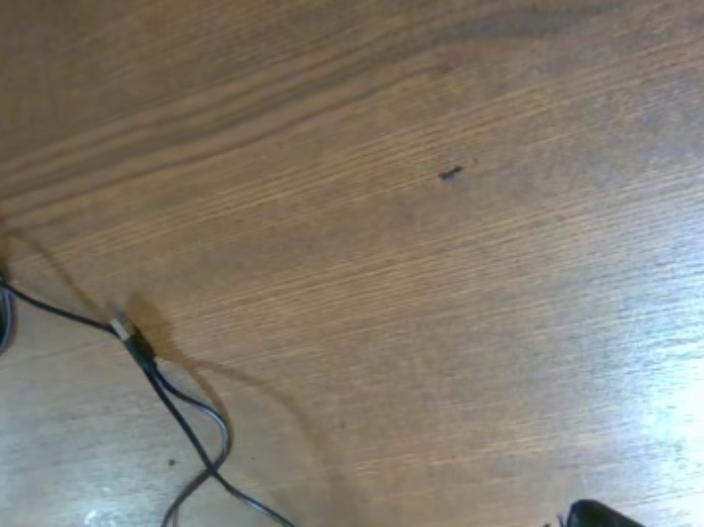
how far is the spot at pixel (x=189, y=430) from the spot at pixel (x=435, y=26) in real life
In centimetres, please. Round it. Say it as you would aloud.
Twenty-three centimetres

what depth is the spot at pixel (x=645, y=36) at
In centimetres, please. Round it. Say it as you would aloud.
Twenty-seven centimetres

I'm trying to figure out if the spot at pixel (x=435, y=26) or the spot at pixel (x=189, y=430) is closer to the camera. Which?
The spot at pixel (x=435, y=26)

Guess how far the spot at pixel (x=28, y=123) is from the lens. In centimetres, please. Round it. Say it as you would aloud.
Thirty centimetres

Can you measure the spot at pixel (x=326, y=183) to the spot at pixel (x=86, y=359), in centimetres? Round it. Say it as you would aloud.
Sixteen centimetres

